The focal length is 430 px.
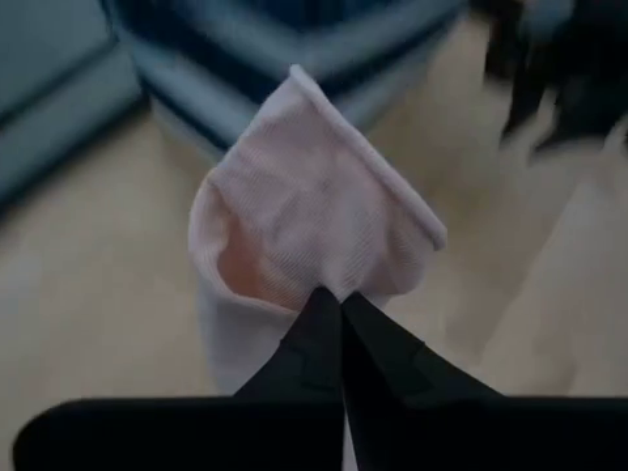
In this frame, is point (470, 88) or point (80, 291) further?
point (470, 88)

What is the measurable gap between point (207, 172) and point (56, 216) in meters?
0.162

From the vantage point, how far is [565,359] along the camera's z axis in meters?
0.427

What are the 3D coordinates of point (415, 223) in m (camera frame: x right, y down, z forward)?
(0.028, -0.003, 0.117)

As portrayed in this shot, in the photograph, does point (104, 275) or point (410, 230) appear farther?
point (104, 275)

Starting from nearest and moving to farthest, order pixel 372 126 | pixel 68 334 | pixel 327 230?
pixel 327 230, pixel 68 334, pixel 372 126

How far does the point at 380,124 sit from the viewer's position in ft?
1.801

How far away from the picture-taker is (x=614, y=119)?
356 mm

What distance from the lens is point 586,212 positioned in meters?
0.512

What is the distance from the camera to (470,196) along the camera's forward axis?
0.507 metres

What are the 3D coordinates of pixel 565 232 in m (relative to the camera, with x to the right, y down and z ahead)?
(0.292, -0.004, 0.496)

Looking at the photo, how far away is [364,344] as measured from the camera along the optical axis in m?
0.078

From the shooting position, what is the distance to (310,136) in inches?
4.67

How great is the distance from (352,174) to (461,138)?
479 millimetres

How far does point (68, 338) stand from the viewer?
1.231ft

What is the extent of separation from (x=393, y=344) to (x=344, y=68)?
0.897 feet

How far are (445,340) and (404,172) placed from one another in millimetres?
205

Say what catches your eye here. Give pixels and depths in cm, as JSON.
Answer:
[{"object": "pink sock", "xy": [308, 224], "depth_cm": 11.8}]
